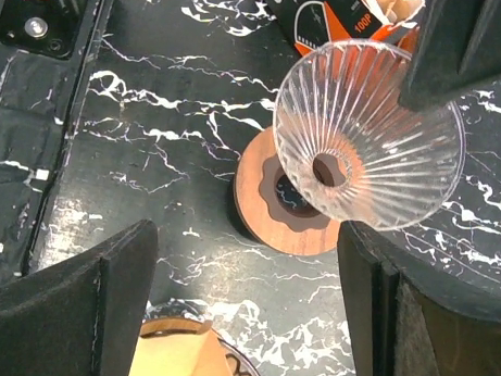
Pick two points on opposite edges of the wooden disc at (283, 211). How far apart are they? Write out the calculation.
True size ≈ 8.7 cm
Edge pixels: (243, 154), (314, 254)
Apparent size = √((314 - 243)² + (254 - 154)²) = 123 px
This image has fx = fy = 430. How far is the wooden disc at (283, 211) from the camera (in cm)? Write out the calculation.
Depth = focal length · true size / apparent size = 430 · 8.7 / 123 = 30.4 cm
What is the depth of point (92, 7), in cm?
43.6
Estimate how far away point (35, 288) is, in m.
0.082
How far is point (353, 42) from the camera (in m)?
0.210
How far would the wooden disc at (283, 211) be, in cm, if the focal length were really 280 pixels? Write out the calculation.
Depth = focal length · true size / apparent size = 280 · 8.7 / 123 = 19.8 cm
